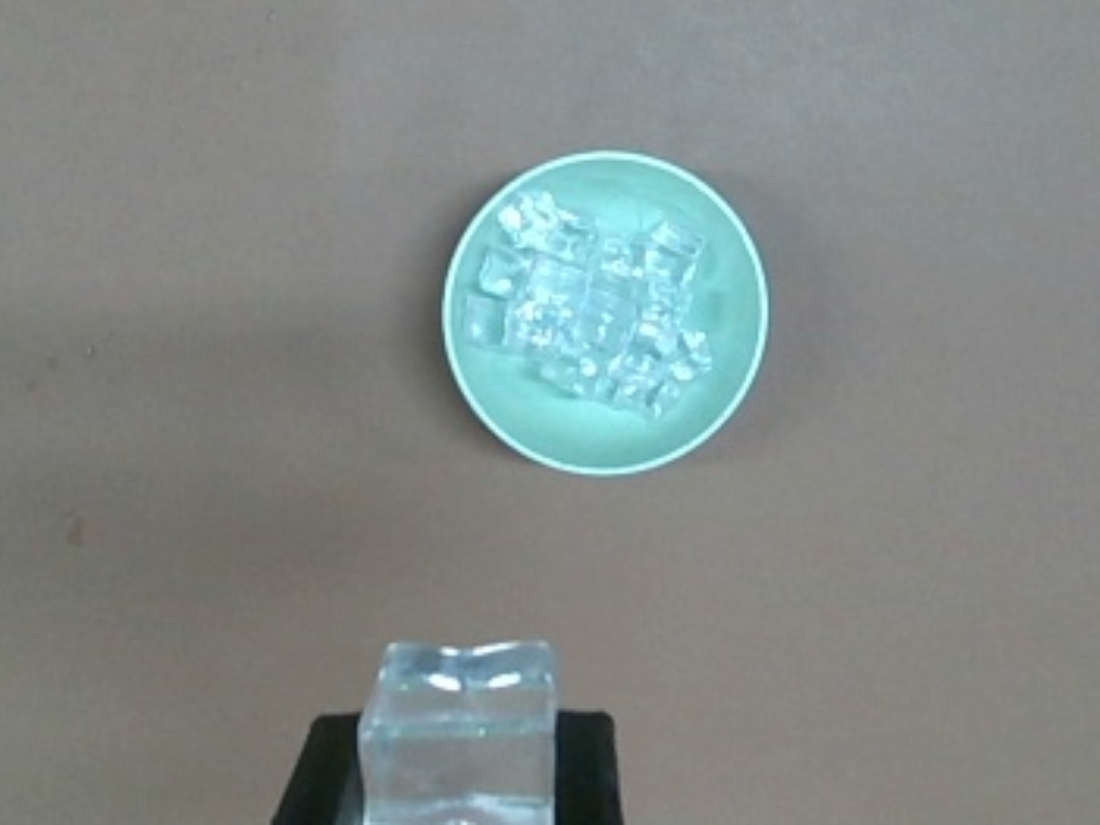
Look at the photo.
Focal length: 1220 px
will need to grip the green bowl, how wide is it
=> 13.6 cm
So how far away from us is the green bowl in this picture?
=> 53.3 cm
